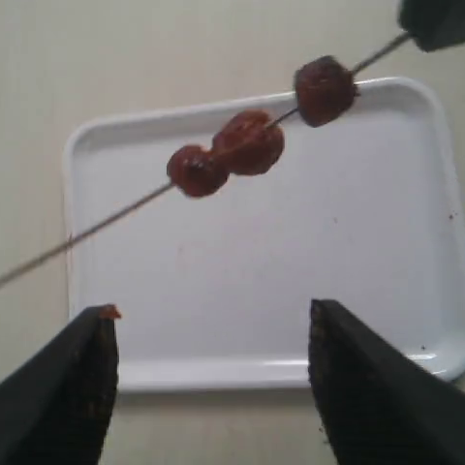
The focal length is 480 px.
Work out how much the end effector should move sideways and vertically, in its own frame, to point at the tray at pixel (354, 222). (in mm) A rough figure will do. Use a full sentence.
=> The in-plane displacement from the gripper axis to the tray at pixel (354, 222) amounts to 96 mm to the right and 45 mm down.
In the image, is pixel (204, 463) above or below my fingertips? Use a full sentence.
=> Pixel (204, 463) appears below the fingertips in the image.
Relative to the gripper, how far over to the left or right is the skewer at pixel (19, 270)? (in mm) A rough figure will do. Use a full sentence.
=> With respect to the gripper tips, the lateral displacement of the skewer at pixel (19, 270) is 133 mm to the left.
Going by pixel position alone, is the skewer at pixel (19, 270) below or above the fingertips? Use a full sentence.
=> In the picture, the skewer at pixel (19, 270) is above the fingertips.
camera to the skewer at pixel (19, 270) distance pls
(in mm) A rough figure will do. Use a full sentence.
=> The camera is separated from the skewer at pixel (19, 270) by 341 mm.
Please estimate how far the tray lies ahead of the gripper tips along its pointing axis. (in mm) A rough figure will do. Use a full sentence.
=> In the gripper's forward direction, the gap from the tips to the tray measures 190 mm.
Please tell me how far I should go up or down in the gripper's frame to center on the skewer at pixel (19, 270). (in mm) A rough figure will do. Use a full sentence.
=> The TCP, moving up or down in the gripper frame to center on the skewer at pixel (19, 270), needs to go 88 mm down.
